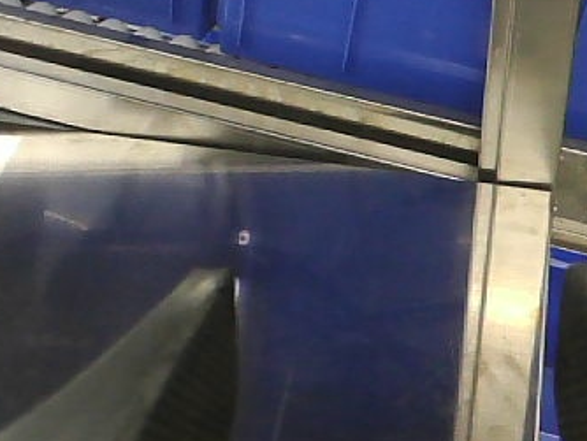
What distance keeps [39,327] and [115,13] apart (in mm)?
420

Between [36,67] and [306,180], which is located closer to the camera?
[306,180]

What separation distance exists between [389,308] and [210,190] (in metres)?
0.20

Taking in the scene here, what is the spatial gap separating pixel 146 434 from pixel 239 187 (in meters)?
0.62

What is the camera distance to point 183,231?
65.0 cm

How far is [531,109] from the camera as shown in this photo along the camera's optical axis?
0.66 m

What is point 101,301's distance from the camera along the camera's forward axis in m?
0.58

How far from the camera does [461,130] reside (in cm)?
73.9

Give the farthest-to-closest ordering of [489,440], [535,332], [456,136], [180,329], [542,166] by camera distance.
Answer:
[456,136], [542,166], [535,332], [489,440], [180,329]

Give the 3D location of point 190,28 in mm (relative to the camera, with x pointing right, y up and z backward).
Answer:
(-103, 191, -873)

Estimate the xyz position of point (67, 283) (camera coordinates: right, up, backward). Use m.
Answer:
(-0.145, -0.039, -0.600)

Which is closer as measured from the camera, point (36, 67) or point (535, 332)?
point (535, 332)

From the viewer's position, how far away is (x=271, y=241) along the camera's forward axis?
2.093ft

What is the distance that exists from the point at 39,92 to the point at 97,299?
0.28 metres

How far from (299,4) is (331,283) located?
0.983ft

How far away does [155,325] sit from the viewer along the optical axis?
10.4 cm

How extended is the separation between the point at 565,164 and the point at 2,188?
0.46m

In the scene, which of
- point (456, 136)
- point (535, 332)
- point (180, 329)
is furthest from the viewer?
point (456, 136)

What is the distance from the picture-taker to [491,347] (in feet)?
1.75

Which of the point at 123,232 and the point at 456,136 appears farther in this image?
the point at 456,136

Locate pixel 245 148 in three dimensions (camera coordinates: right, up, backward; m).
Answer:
(-0.042, 0.063, -0.764)

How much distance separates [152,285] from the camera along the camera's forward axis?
597 mm

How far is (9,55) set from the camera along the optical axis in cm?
79.8
